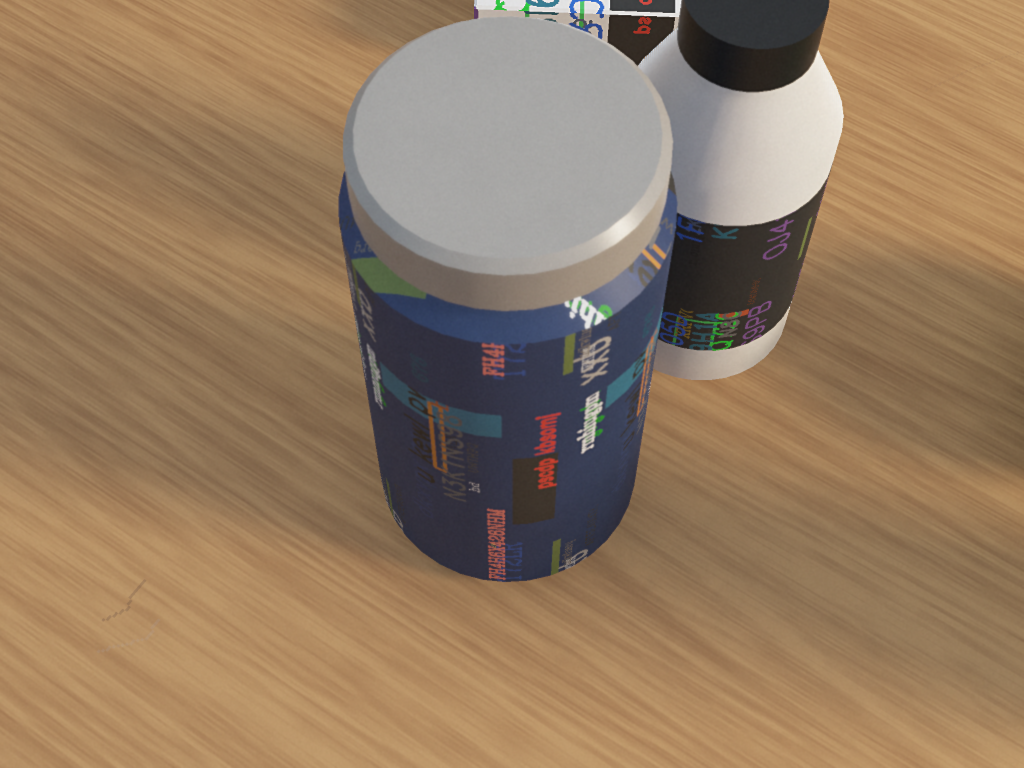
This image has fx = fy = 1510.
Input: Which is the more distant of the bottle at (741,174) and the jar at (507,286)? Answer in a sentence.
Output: The bottle, it's more distant.
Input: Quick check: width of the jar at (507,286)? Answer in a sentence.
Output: I'd estimate 5.9 cm.
